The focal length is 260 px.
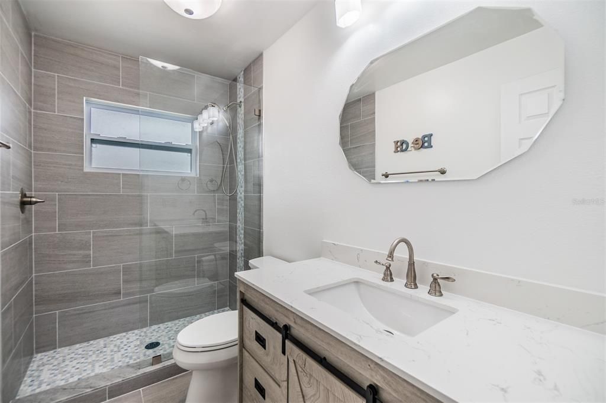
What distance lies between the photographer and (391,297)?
1.04 metres

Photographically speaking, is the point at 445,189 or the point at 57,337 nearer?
the point at 445,189

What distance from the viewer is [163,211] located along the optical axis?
1.91 m

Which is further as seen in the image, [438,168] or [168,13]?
[168,13]

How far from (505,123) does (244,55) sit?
2033mm

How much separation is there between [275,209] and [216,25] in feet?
4.44

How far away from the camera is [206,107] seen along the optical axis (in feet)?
6.59

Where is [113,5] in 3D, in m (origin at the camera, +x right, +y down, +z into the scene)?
(-1.19, -1.23, 1.65)

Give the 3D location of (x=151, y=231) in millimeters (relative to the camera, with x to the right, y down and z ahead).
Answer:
(-1116, 225, 1945)

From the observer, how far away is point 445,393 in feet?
1.55

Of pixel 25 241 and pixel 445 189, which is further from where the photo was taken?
pixel 25 241

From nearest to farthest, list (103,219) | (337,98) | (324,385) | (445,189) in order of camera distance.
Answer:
(324,385)
(445,189)
(337,98)
(103,219)

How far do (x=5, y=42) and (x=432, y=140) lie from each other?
87.2 inches

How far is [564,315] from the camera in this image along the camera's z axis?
0.75 meters

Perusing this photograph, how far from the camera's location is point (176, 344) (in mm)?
1478

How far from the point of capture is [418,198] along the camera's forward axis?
44.0 inches

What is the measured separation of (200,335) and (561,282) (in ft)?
5.31

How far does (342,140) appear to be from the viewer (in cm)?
144

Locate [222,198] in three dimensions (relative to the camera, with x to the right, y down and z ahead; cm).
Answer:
(-65, -2, 213)

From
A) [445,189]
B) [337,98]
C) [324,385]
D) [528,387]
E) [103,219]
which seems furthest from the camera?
[103,219]

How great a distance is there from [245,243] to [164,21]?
1724 millimetres

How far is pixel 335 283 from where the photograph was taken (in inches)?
43.8

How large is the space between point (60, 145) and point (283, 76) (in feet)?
6.03
